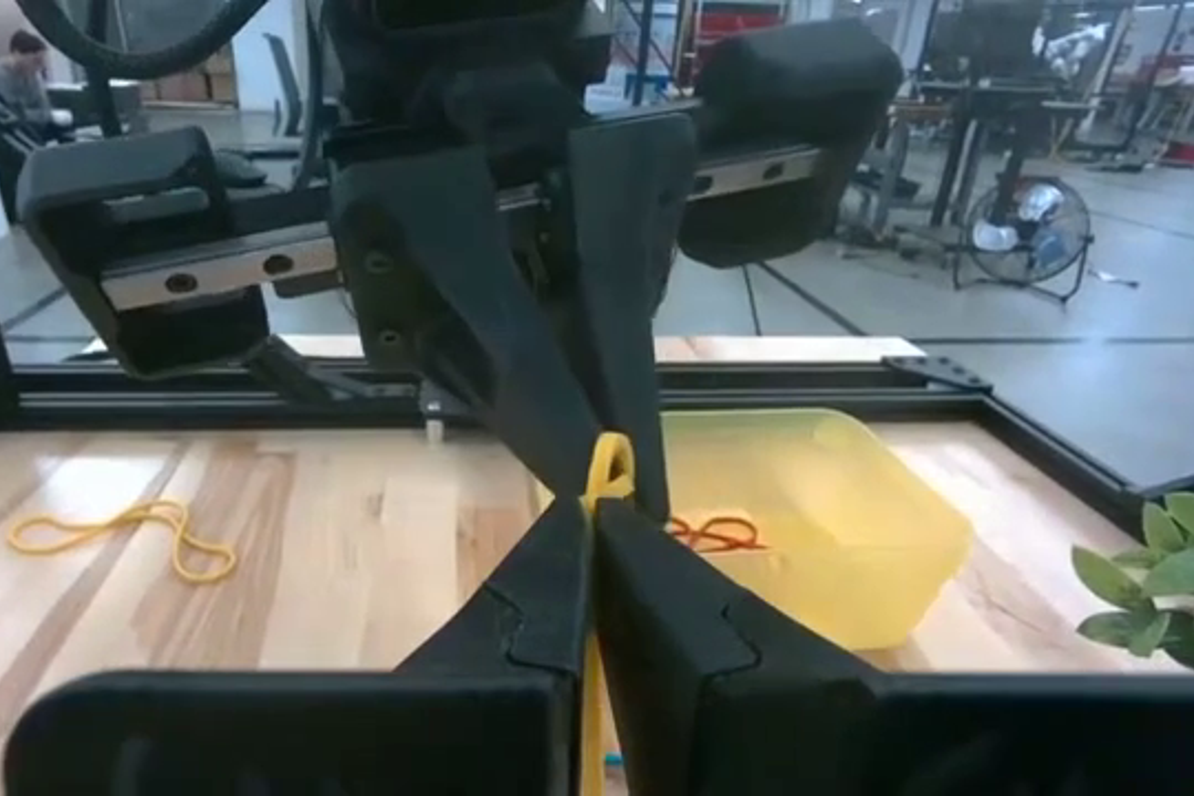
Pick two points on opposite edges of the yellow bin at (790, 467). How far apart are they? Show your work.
True size ≈ 15.3 cm
Edge pixels: (677, 413), (932, 601)
Size in the image = √((932 − 677)² + (601 − 413)²) = 317 px
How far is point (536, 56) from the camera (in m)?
0.156
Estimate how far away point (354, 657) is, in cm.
32.2
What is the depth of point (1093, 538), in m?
0.421
